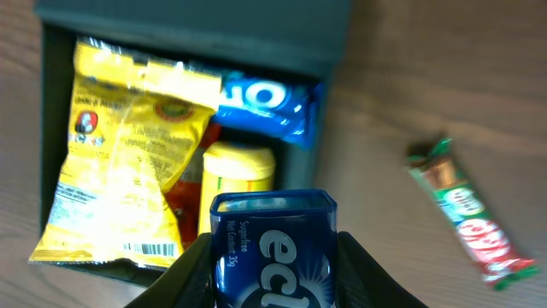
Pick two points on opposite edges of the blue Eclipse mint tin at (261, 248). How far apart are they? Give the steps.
Real span ≈ 3.8 cm
Edge pixels: (211, 248), (336, 248)
Apparent span = 336 − 211 = 125 px
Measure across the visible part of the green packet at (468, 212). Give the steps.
Real span ≈ 14.5 cm
Edge pixels: (421, 144), (515, 280)
Apparent span = √((515 − 421)² + (280 − 144)²) = 165 px
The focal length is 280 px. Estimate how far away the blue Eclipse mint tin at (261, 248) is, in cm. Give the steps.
Distance = focal length × real span ÷ apparent span = 280 × 3.8 ÷ 125 = 8.5 cm
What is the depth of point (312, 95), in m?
0.211
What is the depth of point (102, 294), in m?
0.310
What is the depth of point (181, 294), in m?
0.066
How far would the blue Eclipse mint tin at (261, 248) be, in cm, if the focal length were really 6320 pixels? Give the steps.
Distance = focal length × real span ÷ apparent span = 6320 × 3.8 ÷ 125 = 192.1 cm
